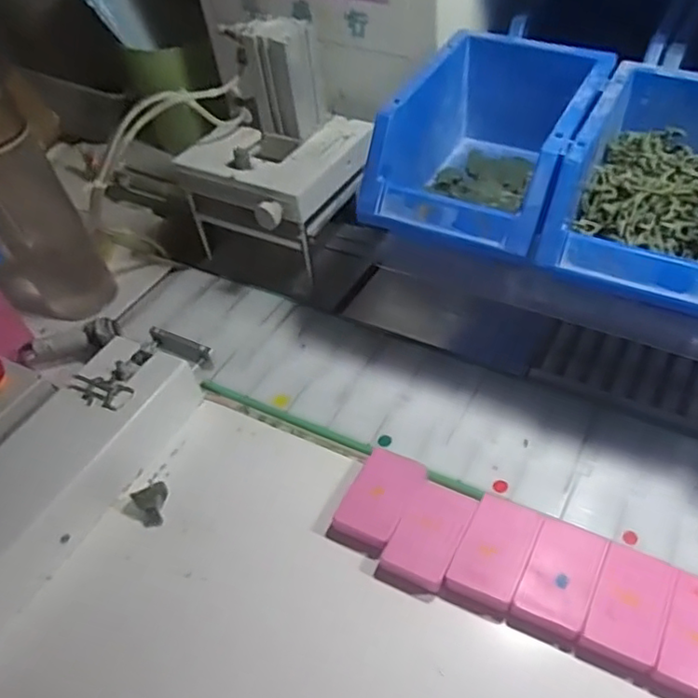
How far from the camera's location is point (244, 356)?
53.3 centimetres

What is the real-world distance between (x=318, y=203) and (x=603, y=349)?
273mm

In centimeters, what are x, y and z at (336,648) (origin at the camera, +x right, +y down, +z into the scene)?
(-0.9, 22.8, 42.0)

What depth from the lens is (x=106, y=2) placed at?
0.700 metres

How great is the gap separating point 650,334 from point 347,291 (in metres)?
0.284

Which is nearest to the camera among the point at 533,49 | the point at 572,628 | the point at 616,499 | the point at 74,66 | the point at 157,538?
the point at 572,628

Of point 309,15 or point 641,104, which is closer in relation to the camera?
point 641,104

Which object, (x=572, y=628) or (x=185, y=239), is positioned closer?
(x=572, y=628)

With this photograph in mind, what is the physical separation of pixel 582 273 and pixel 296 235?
253 mm

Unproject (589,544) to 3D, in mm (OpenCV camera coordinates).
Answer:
(158, 128, 357)

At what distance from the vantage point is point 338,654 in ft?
1.374

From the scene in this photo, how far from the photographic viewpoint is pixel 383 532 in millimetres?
385

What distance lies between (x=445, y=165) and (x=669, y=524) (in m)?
0.330

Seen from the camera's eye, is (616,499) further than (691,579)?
Yes

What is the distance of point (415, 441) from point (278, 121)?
304 millimetres

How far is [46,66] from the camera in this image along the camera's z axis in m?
0.908

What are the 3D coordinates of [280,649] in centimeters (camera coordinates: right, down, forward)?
(-5.2, 22.9, 42.6)

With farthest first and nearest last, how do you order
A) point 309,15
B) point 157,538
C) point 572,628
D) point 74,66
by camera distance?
point 74,66 > point 309,15 > point 157,538 > point 572,628

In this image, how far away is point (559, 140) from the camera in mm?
379

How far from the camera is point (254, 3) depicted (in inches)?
23.65

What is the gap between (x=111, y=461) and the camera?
17.33 inches

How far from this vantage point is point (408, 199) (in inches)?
16.43

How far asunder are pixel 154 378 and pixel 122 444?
56 millimetres
